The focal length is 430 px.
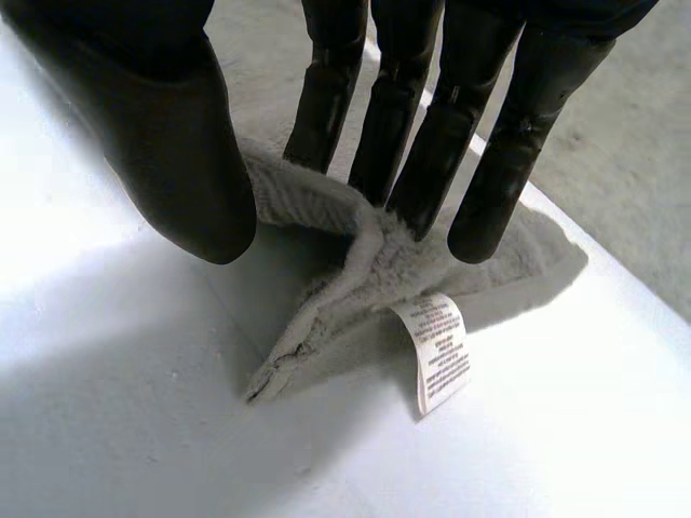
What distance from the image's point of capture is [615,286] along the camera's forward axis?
0.469 metres

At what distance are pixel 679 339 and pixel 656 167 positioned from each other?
198 millimetres

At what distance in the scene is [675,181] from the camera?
1.600ft

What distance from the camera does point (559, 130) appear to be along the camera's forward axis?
54.7 cm

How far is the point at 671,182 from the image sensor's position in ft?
1.607

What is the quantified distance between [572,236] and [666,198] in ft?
0.356

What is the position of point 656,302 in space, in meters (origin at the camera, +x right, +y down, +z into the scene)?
(0.371, 0.056, 0.496)

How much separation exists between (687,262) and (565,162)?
182 mm

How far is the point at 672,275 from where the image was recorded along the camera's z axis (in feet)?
1.657

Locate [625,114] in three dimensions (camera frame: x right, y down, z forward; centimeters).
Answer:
(34.0, -16.8, 50.4)

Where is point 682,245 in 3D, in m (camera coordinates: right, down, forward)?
(0.401, -0.012, 0.494)

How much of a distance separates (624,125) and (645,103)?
1.18 inches

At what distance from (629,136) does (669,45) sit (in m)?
0.099

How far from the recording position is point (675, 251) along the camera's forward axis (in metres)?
0.500

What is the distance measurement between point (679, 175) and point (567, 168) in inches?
4.63

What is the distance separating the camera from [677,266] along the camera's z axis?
0.501 m

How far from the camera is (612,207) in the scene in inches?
20.80

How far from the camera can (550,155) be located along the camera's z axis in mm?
559
